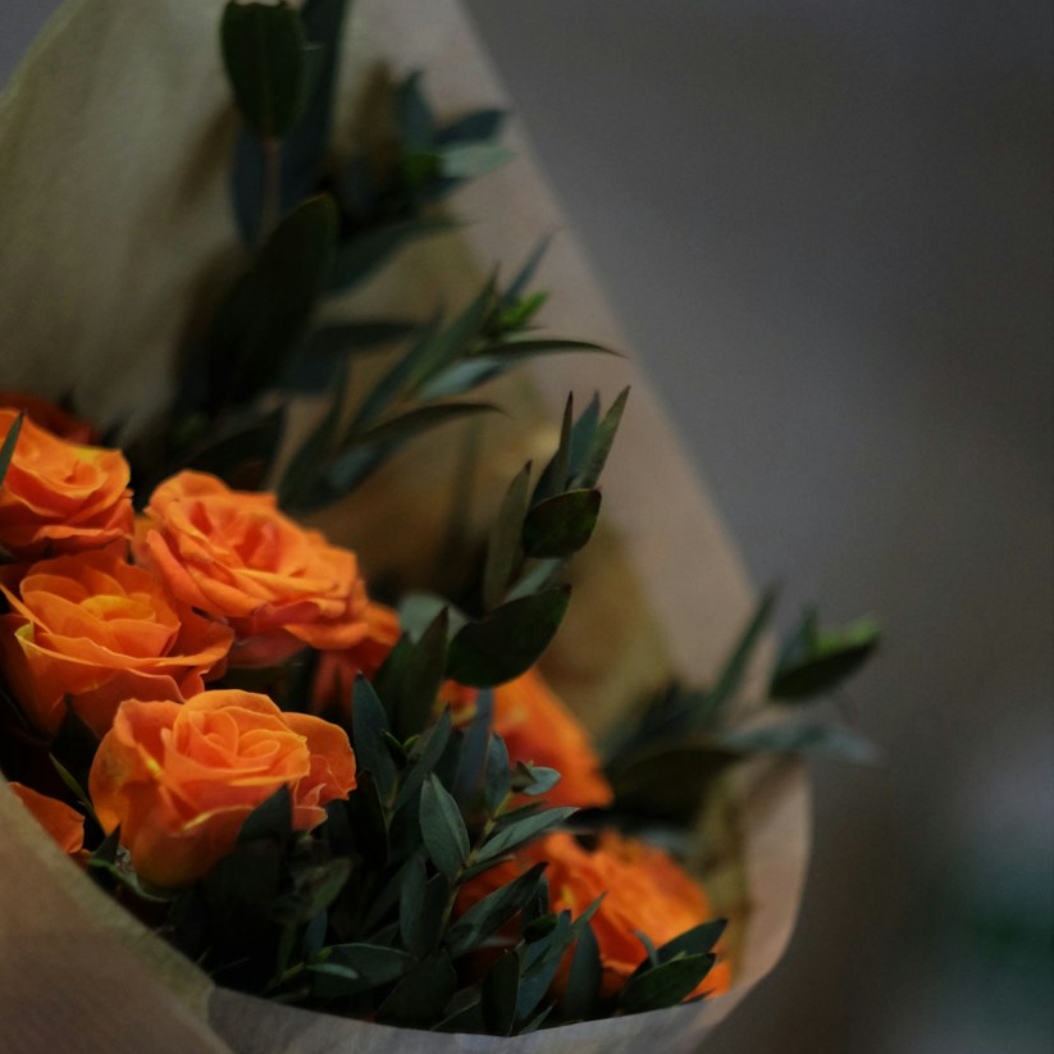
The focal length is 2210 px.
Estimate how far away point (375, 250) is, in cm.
52.2
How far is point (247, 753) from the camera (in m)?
0.370
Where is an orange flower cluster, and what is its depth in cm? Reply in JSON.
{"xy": [210, 620], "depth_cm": 40.8}
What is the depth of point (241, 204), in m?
0.501
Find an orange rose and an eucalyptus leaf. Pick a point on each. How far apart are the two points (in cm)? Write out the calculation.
Orange rose: pixel (210, 776), depth: about 36.0 cm
Eucalyptus leaf: pixel (322, 89), depth: about 50.7 cm
Offset in the image plane: about 15.4 cm
Depth offset = 50.7 - 36.0 = 14.7 cm
Total distance = sqrt(offset in the image plane^2 + depth offset^2) = sqrt(15.4^2 + 14.7^2) = 21.3 cm
